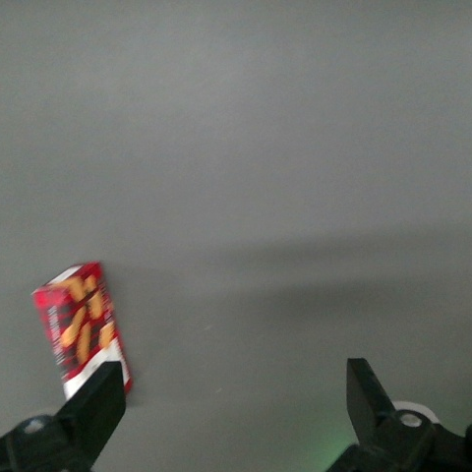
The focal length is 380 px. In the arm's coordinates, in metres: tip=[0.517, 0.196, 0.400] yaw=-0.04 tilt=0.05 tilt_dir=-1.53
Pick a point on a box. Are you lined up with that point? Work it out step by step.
Box: pixel (80, 330)
Going straight down, the gripper lands at: (249, 218)
Gap right in the image ~ -0.227 m
Gap up in the image ~ -0.136 m
Image right, in the arm's axes = (cos(yaw), sin(yaw)) = (cos(-0.04), sin(-0.04)) = (0.999, -0.040)
Image up, in the arm's axes = (-sin(yaw), cos(yaw)) = (0.040, 0.999)
Move = gap right * image right + gap up * image up = -0.227 * (0.999, -0.040) + (-0.136) * (0.040, 0.999) = (-0.232, -0.127) m
Goal = tip + move = (0.517, 0.196) + (-0.232, -0.127) = (0.285, 0.069) m
Length of the move = sqrt((-0.232)**2 + (-0.127)**2) = 0.264 m
Lined up (within 0.02 m)? 0.264 >= 0.02, so no
